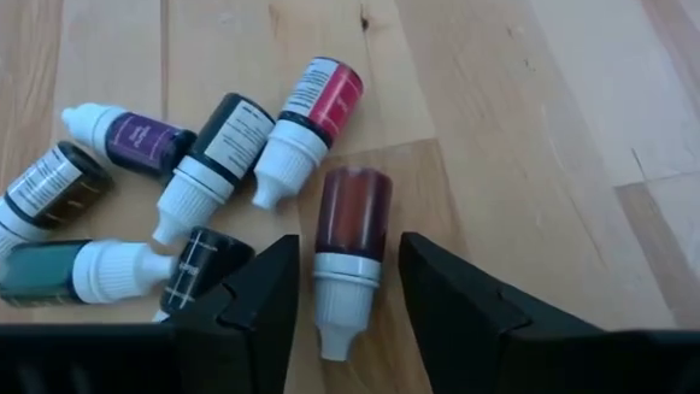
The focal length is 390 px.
the red bottle distance (gripper tips): 0.5 inches
